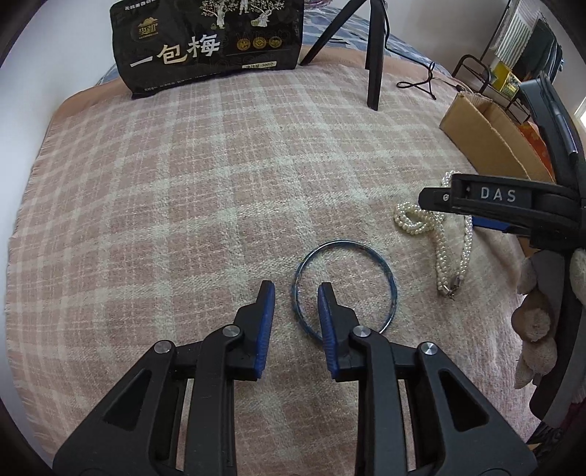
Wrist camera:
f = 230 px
> Locate the pink plaid blanket with one point.
(182,204)
